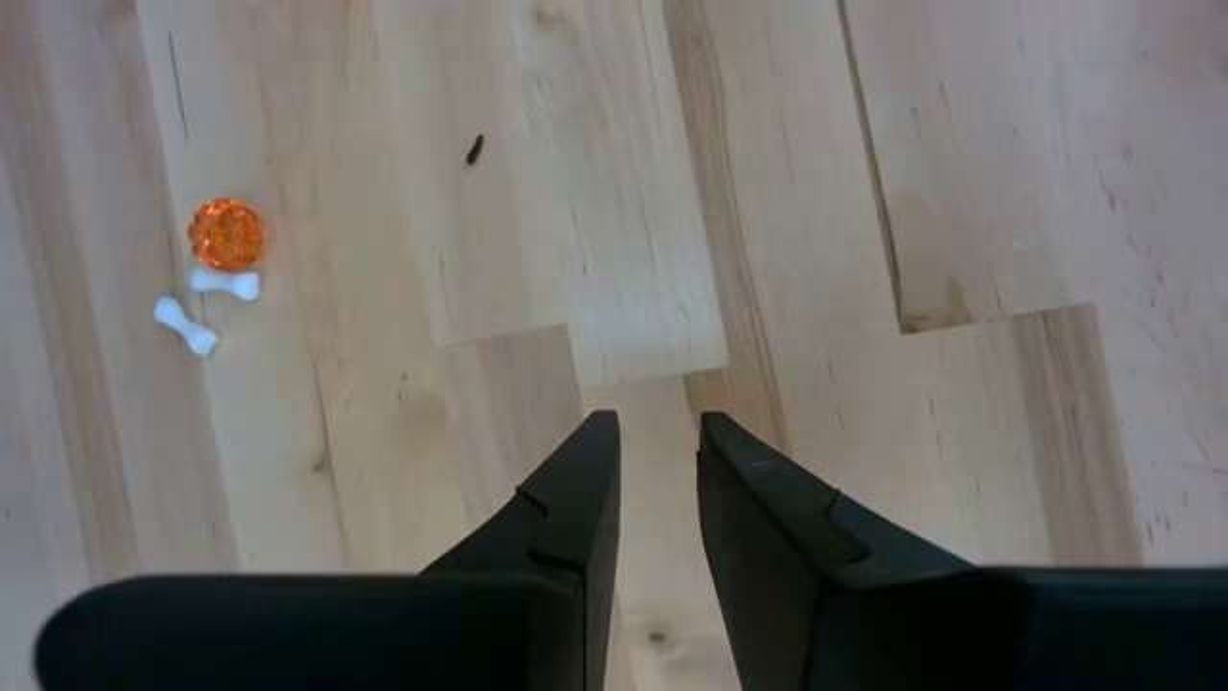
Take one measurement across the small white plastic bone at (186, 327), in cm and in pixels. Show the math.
Physical span ≈ 2.5 cm
Edges: (157, 303), (212, 349)
Span in the image = √((212 − 157)² + (349 − 303)²) = 72 px
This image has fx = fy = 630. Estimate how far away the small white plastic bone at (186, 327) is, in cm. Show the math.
Depth = focal length × physical span / span in the image = 630 × 2.5 / 72 = 21.9 cm
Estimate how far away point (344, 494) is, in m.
0.202
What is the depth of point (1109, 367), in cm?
14.7
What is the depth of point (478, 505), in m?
0.190
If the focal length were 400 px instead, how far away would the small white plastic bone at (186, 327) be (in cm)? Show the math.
Depth = focal length × physical span / span in the image = 400 × 2.5 / 72 = 13.9 cm
